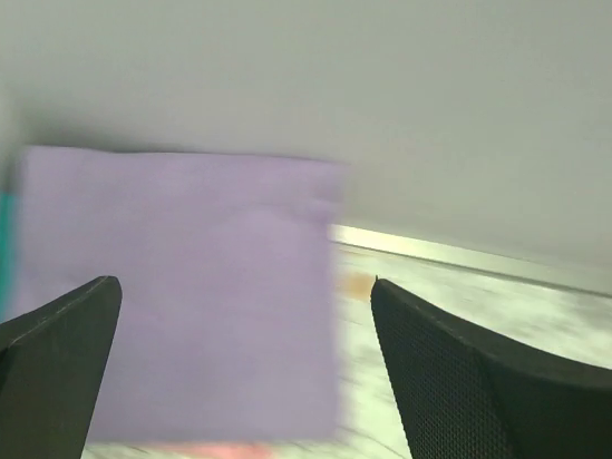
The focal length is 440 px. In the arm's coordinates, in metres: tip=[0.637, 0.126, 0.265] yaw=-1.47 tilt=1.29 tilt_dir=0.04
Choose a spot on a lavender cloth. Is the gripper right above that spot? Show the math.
Lavender cloth: pixel (214, 242)
Spot straight below the gripper: (194, 360)
Offset right in the image ≈ 0.011 m
Offset up in the image ≈ 0.088 m
Image right, in the arm's axes = (cos(yaw), sin(yaw)) = (cos(-1.47), sin(-1.47)) = (0.101, -0.995)
Image up, in the arm's axes = (-sin(yaw), cos(yaw)) = (0.995, 0.101)
Move = offset right × image right + offset up × image up = 0.011 × (0.101, -0.995) + 0.088 × (0.995, 0.101) = (0.089, -0.002) m
Target = tip + move = (0.637, 0.126) + (0.089, -0.002) = (0.726, 0.124) m
Length of the move = √(0.089² + (-0.002)²) = 0.089 m
Lined up (within 0.02 m)? 0.089 ≥ 0.02, so no
